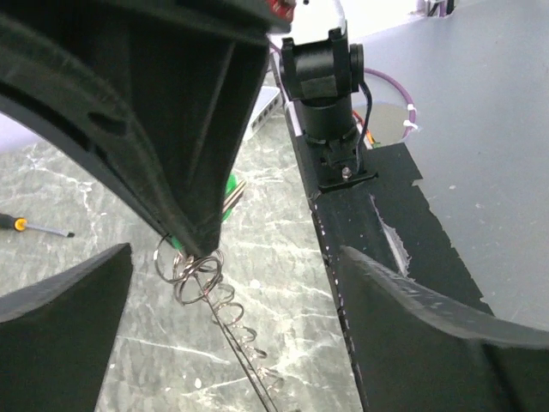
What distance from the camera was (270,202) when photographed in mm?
449

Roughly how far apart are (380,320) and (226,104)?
0.082 m

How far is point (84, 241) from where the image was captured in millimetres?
475

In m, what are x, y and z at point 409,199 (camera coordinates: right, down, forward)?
(0.142, -0.007, 0.401)

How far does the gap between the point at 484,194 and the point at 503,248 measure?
66 millimetres

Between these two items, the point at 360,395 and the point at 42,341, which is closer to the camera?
the point at 42,341

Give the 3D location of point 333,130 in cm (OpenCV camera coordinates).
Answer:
(7.1, -9.3, 45.9)

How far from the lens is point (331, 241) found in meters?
0.390

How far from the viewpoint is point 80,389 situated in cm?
9.9

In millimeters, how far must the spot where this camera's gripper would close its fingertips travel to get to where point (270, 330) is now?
215

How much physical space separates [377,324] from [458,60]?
56.3cm

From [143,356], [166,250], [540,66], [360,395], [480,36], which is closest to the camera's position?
[360,395]

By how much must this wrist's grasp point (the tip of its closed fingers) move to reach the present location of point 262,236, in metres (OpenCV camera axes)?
(0.002, 0.016, 0.268)

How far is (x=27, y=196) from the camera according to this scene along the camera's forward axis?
577 millimetres

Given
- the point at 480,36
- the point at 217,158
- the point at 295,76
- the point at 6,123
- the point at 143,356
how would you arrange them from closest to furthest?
the point at 217,158 < the point at 143,356 < the point at 295,76 < the point at 480,36 < the point at 6,123

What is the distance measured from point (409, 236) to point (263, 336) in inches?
6.72

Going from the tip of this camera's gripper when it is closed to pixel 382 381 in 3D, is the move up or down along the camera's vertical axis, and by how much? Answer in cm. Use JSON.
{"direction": "down", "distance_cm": 2.9}

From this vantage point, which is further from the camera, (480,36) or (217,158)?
(480,36)

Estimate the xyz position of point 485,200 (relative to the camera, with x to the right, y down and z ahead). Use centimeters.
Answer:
(20.9, -0.5, 38.2)

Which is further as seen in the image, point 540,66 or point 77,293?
point 540,66

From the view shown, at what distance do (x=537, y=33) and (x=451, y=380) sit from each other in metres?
0.658

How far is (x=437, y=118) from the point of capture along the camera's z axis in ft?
1.574

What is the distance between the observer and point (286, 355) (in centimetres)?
32.2

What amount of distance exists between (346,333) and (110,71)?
0.308m

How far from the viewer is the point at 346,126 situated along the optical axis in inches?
18.20

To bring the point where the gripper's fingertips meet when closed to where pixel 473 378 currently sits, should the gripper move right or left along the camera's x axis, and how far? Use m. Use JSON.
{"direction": "right", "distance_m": 0.048}

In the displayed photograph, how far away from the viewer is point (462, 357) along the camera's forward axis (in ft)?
0.210
